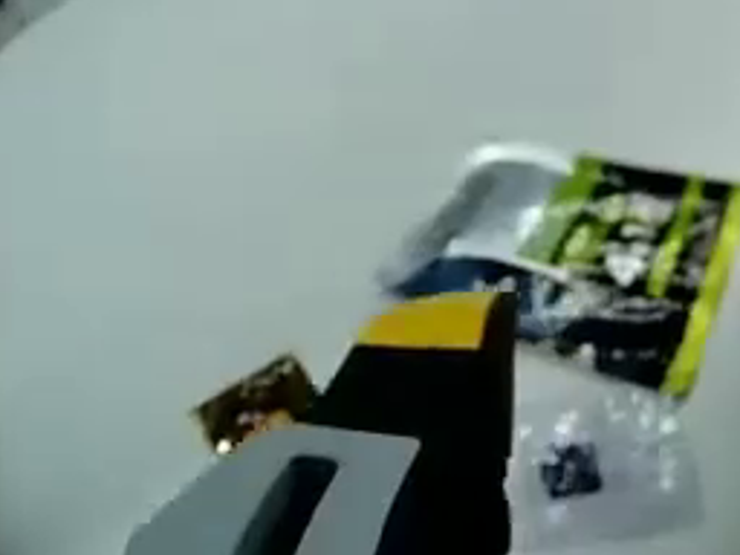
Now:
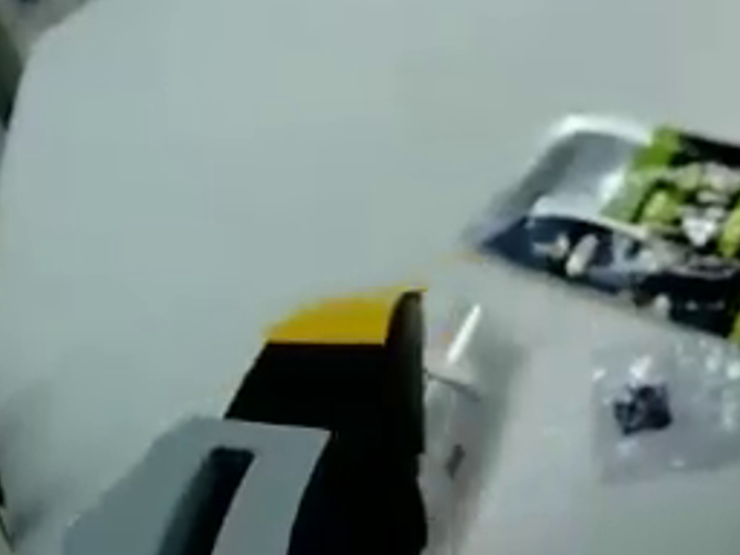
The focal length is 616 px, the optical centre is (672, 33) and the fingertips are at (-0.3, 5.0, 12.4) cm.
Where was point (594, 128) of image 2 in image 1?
[511, 157]
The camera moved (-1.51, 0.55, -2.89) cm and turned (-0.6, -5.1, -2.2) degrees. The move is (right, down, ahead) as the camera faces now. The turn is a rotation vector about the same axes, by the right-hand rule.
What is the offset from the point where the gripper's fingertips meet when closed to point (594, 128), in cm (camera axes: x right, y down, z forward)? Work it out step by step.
Match in image 1: (511, 157)
Lens distortion: too large to triangulate
Estimated depth ≈ 36.6 cm
Right of the camera ≈ -4.7 cm
Down from the camera ≈ 5.8 cm
From the fingertips = (right, down, depth) − fingertips = (-4.7, 5.8, 36.6) − (-0.3, 5.0, 12.4) = (-4.4, 0.8, 24.2) cm
If I closed now, would that point be between the fingertips? no
